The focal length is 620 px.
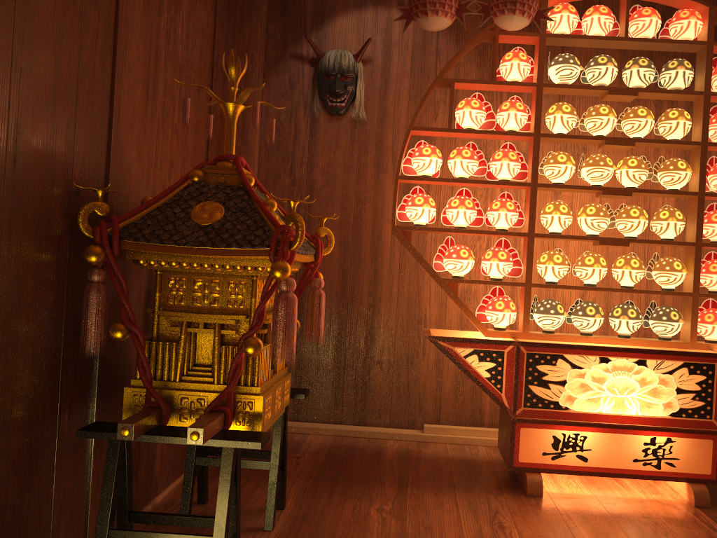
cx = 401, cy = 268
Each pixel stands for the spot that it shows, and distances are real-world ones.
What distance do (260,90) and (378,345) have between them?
1514 mm

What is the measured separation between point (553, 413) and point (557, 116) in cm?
128

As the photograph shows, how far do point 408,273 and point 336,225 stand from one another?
470 mm

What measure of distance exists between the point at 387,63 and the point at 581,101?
107 cm

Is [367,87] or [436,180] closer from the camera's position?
[436,180]

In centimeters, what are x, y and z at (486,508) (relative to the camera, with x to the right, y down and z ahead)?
(32, 91, 236)

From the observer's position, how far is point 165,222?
5.50 ft

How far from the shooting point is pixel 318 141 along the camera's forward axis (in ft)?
11.1

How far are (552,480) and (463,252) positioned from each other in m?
1.08

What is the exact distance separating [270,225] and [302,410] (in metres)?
1.93

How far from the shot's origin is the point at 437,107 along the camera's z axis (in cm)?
336

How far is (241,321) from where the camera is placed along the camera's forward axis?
1.73 metres

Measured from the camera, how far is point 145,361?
1.63 m

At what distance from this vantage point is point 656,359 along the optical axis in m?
2.58

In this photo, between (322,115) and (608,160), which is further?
(322,115)

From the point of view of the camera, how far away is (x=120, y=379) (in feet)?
6.26

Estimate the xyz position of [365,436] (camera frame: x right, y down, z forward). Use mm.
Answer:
(-192, 878, 3239)

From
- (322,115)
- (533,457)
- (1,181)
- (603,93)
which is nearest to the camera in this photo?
(1,181)

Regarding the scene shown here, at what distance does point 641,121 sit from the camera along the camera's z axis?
8.86 ft

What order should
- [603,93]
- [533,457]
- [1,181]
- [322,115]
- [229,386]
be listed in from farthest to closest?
1. [322,115]
2. [603,93]
3. [533,457]
4. [229,386]
5. [1,181]

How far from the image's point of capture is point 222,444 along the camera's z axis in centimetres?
152

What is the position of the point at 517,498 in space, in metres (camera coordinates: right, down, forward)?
(0.47, 0.92, 2.49)

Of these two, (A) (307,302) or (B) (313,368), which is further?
(B) (313,368)
